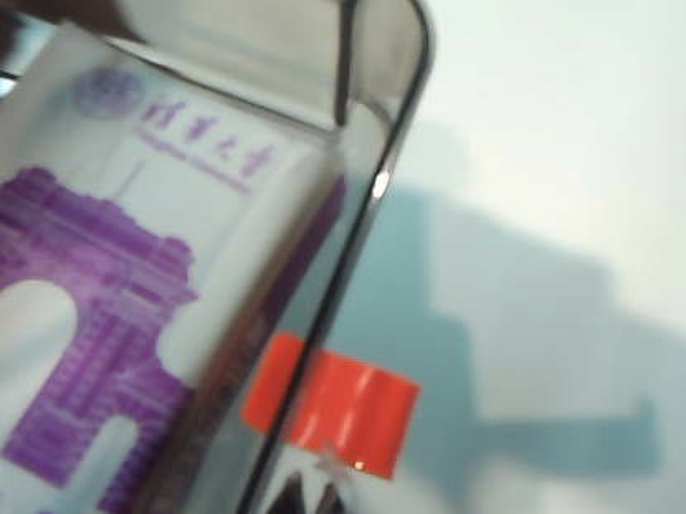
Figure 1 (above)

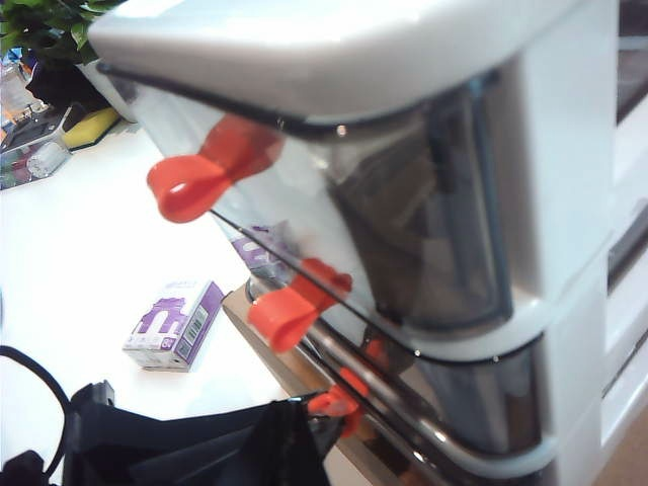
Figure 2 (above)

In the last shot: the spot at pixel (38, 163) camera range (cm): 83
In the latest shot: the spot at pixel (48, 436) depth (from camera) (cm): 36
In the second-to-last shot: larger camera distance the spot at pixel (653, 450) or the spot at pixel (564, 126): spot at pixel (564, 126)
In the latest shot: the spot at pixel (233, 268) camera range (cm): 45
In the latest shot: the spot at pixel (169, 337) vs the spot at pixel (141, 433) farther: spot at pixel (169, 337)
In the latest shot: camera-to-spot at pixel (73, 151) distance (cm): 91
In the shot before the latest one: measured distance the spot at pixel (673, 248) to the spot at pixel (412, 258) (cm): 9
